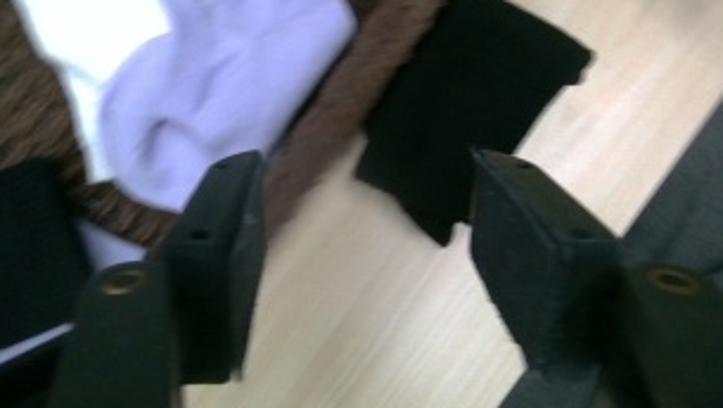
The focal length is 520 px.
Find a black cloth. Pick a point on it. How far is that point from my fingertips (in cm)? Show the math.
Where the fingertips would meet: pixel (364, 193), depth: about 11.4 cm
Black cloth: pixel (484, 72), depth: about 24.9 cm
Ahead = object depth - fingertip depth = 24.9 - 11.4 = 13.5 cm
Right of the fingertips: about 7.0 cm
Down from the fingertips: about -5.0 cm
Straight-line distance = sqrt(ahead^2 + right^2 + down^2) = sqrt(13.5^2 + 7.0^2 + (-5.0)^2) = 16.0 cm
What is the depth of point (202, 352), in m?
0.075
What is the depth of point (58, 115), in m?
0.236
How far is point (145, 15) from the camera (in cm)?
22.3
